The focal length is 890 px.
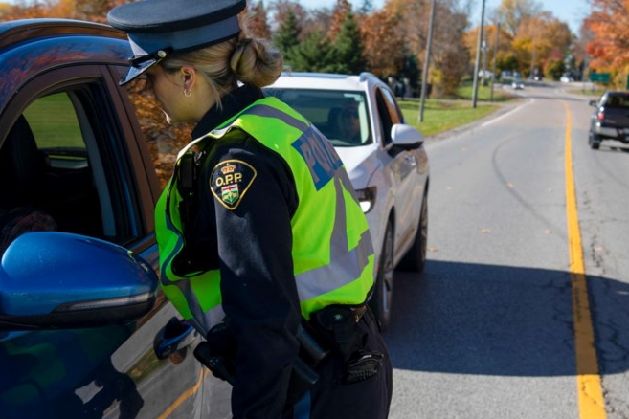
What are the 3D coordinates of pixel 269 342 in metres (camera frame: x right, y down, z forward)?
(-0.10, 0.28, 1.89)

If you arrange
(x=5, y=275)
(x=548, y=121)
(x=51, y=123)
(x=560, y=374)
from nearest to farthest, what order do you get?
1. (x=5, y=275)
2. (x=51, y=123)
3. (x=560, y=374)
4. (x=548, y=121)

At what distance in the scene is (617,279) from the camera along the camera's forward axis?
904cm

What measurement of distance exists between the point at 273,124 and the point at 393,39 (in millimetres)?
70712

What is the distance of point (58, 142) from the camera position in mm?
3484

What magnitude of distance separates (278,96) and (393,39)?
7029 centimetres

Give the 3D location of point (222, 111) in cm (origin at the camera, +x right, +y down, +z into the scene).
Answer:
(-22, -23, 209)

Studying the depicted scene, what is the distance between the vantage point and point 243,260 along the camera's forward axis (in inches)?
74.2

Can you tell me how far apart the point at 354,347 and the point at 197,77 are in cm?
75

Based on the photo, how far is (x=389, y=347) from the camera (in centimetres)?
628

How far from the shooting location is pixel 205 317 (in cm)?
214

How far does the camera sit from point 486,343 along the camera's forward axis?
6.55 metres

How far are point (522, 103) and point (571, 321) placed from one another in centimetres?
7309

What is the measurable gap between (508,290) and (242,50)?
6.60 metres

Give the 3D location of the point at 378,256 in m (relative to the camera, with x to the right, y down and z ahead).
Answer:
(0.44, 0.32, 6.16)

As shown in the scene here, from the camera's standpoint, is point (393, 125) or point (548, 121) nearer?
point (393, 125)

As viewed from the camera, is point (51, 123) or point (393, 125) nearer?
point (51, 123)

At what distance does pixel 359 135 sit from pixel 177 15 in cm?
540

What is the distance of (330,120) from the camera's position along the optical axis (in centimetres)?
759

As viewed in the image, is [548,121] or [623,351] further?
[548,121]

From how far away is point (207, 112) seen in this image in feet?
6.93

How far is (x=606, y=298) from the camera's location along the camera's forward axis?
27.0 feet

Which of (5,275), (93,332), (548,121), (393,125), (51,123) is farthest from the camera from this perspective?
(548,121)
